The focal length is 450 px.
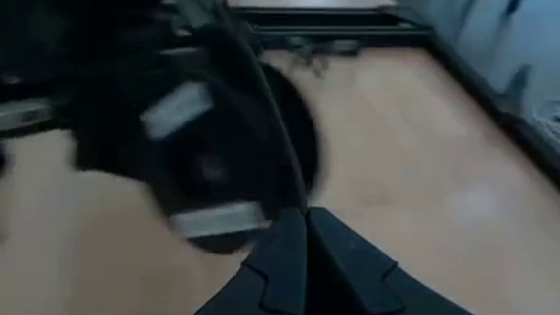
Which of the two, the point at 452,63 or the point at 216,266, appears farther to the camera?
the point at 452,63

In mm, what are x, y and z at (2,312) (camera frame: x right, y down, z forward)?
(-171, 95, 266)

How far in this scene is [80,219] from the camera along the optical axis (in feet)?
1.060

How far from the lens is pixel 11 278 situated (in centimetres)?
28.2

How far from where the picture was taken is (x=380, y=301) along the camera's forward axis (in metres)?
0.063

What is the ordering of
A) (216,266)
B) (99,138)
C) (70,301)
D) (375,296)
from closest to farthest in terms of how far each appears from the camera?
1. (375,296)
2. (99,138)
3. (70,301)
4. (216,266)

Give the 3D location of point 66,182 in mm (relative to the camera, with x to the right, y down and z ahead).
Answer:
(-170, 20, 346)

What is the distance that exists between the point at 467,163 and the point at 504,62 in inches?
88.59

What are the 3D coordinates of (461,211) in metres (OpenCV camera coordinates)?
(0.159, 0.047, 0.398)

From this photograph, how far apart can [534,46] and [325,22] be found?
248.0cm

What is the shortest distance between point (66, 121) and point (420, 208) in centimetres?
30.0

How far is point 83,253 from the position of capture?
0.998 feet

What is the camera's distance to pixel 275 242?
0.276 ft

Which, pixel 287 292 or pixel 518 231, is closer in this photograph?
pixel 287 292

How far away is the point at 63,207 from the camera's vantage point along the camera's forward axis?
329 mm

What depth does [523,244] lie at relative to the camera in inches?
15.00

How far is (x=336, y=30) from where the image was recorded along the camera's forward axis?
562 mm

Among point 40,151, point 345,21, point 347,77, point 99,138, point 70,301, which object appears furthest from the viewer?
point 345,21

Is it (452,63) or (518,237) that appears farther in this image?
(452,63)

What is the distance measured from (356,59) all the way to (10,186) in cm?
40.2

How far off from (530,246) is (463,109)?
0.613ft

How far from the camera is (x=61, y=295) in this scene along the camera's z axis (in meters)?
0.280

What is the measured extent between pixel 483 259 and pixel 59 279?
317 millimetres
